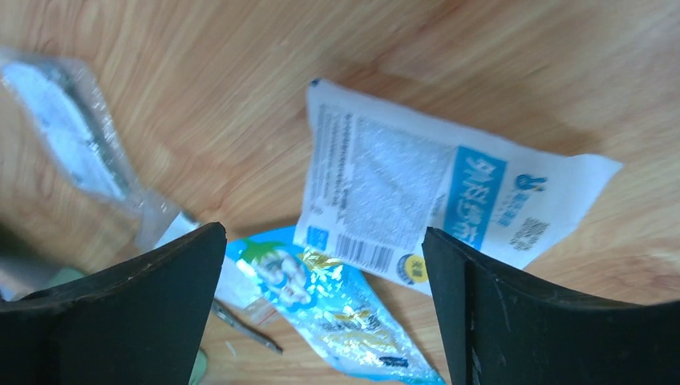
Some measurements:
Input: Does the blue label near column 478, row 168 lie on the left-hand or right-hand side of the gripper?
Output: right
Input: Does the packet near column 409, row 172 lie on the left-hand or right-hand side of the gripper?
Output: right
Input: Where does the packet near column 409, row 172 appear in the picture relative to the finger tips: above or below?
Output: above
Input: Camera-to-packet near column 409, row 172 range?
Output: 13.5 cm
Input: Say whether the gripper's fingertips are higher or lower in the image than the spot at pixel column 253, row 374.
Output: higher
